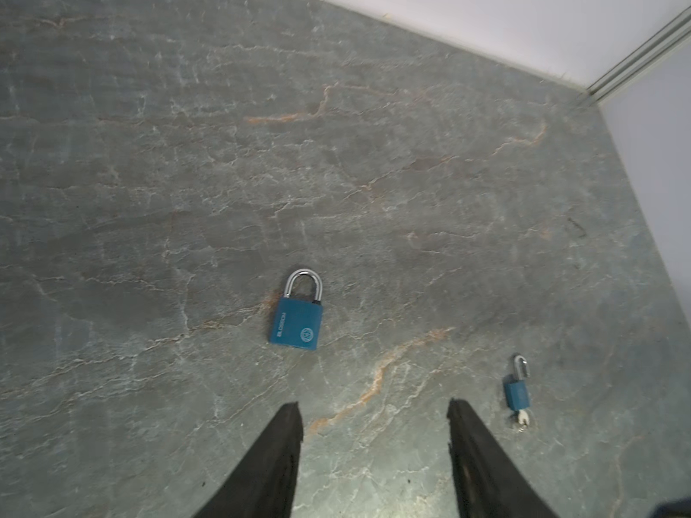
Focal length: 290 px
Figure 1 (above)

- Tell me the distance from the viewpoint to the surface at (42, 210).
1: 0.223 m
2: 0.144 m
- 1
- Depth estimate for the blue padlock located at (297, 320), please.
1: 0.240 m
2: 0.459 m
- 1
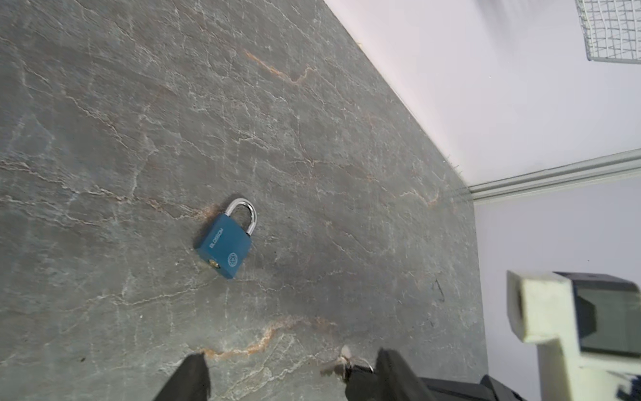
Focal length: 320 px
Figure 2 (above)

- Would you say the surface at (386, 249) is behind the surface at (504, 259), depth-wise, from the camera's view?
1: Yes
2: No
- 2
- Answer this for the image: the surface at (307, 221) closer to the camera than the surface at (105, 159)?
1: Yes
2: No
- 2
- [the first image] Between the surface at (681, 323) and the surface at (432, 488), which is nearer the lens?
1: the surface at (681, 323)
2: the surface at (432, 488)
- 2
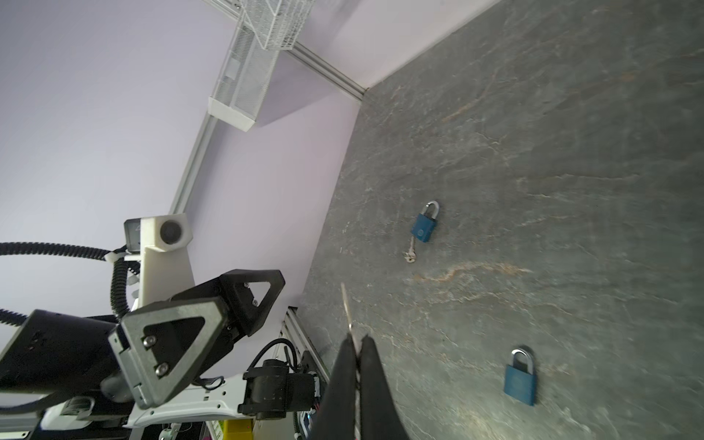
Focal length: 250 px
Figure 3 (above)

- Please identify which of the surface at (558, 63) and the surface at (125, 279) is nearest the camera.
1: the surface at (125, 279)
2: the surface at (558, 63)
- 1
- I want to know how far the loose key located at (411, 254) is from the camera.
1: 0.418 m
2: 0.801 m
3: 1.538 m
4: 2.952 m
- 1
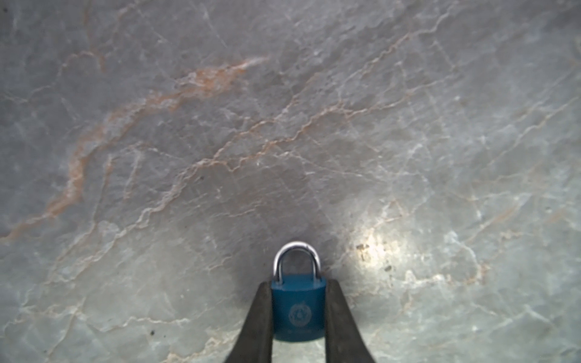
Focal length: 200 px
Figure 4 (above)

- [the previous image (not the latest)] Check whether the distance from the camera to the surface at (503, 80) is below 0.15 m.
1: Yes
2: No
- 2
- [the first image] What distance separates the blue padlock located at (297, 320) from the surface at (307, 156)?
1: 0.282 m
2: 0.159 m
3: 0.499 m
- 2
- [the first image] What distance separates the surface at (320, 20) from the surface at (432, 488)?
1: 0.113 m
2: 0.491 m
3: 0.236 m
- 2
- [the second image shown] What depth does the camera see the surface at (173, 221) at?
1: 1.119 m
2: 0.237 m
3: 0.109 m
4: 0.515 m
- 2
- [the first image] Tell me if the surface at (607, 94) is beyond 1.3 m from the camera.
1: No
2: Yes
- 1
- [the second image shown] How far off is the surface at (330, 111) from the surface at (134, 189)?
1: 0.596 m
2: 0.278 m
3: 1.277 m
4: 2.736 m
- 2
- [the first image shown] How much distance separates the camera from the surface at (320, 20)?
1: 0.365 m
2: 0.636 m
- 1
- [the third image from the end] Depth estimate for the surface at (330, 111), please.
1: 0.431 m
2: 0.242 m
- 1
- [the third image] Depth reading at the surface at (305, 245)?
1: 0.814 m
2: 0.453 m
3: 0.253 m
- 1
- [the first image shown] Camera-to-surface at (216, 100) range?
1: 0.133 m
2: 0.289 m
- 2
